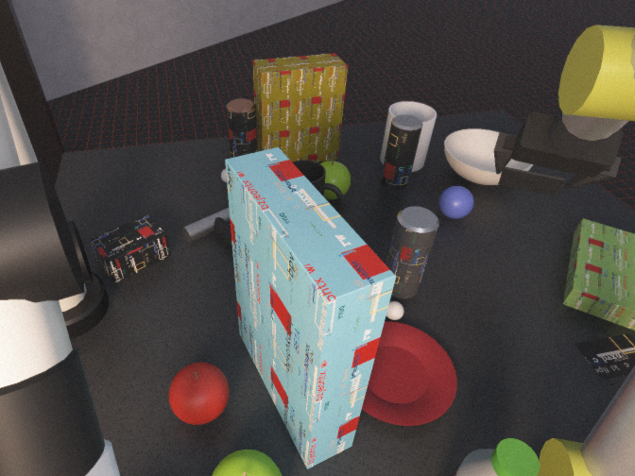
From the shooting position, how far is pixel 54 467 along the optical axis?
236 mm

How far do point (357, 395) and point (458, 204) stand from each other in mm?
454

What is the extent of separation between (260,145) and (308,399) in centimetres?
58.4

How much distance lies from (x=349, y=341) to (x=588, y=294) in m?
0.464

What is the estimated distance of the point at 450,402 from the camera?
1.739 feet

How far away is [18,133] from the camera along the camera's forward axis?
45.0cm

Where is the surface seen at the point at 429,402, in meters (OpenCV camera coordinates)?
(0.129, 0.190, 0.532)

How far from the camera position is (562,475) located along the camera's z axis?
1.274ft

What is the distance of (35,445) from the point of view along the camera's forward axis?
23.0 cm

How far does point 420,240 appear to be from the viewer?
1.909 ft

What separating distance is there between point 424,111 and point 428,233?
1.370 feet

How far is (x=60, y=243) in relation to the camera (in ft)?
0.725

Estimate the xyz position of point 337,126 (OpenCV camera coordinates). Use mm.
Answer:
(39, -218, 883)

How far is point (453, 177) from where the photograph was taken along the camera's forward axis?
911 millimetres

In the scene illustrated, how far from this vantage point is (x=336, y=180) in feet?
2.579

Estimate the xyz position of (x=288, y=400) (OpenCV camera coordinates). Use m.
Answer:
(-0.030, 0.167, 0.462)
